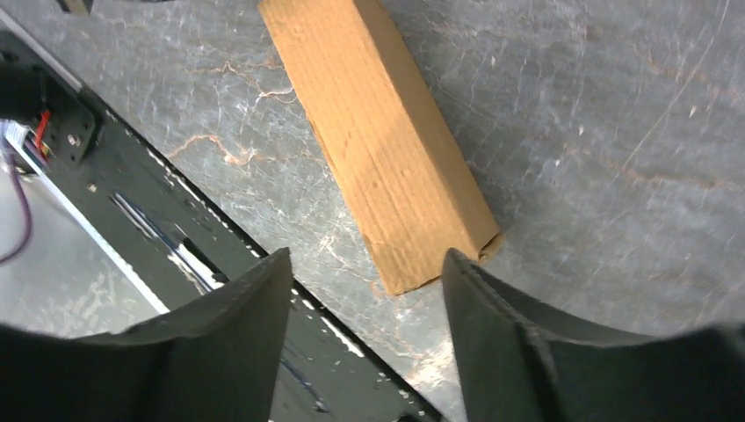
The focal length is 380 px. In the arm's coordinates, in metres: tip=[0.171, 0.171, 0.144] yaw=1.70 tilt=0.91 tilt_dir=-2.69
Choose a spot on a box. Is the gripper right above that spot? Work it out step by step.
Box: at (394, 157)
Where the gripper would land: (398, 242)
Error right in the image: about -0.002 m
Error up in the image: about 0.042 m
Image right, in the arm's axes = (cos(yaw), sin(yaw)) = (cos(1.70), sin(1.70)) = (-0.129, 0.992)
Image up, in the arm's axes = (-sin(yaw), cos(yaw)) = (-0.992, -0.129)
Move = error right * image right + error up * image up = -0.002 * (-0.129, 0.992) + 0.042 * (-0.992, -0.129) = (-0.041, -0.007) m
Goal = tip + move = (0.171, 0.171) + (-0.041, -0.007) = (0.130, 0.164) m
Distance to move = sqrt((-0.041)^2 + (-0.007)^2) = 0.042 m
Lined up (within 0.02 m)? 0.042 >= 0.02, so no
